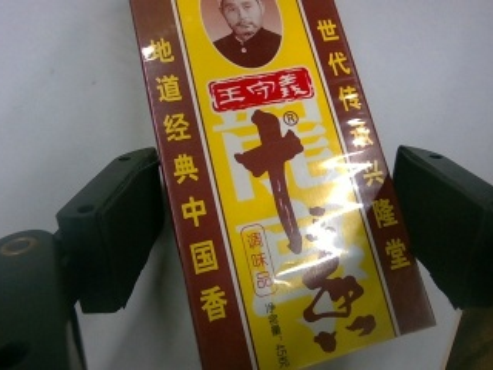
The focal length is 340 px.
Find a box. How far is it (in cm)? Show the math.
Pixel: (307, 292)
Endpoints: (168, 193), (381, 149)
Size in the image = sqrt((381 - 168)^2 + (193 - 149)^2) = 217 px
Real size ≈ 5.6 cm
Depth = focal length * real size / size in the image = 340 * 5.6 / 217 = 8.8 cm
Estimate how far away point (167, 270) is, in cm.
9.9
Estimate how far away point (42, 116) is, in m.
0.103
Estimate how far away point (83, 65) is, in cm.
10.9
